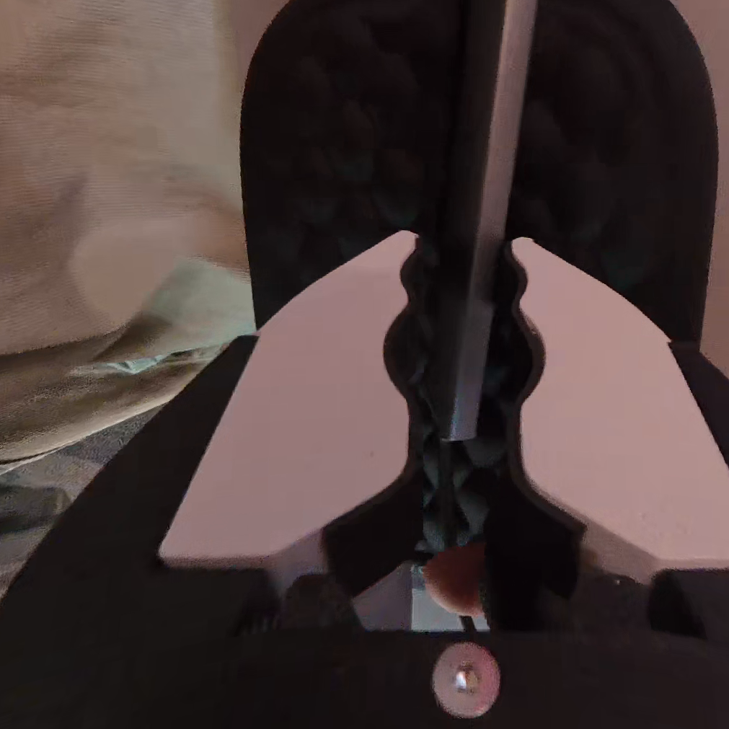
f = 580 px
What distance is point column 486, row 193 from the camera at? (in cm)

12.5 cm

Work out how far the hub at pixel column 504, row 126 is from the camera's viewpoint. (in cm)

11.8 cm

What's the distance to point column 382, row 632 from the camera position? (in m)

0.058 m

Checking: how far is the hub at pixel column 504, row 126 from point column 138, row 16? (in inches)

4.7 in

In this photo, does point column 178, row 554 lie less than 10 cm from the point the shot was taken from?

Yes

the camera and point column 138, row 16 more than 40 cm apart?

No

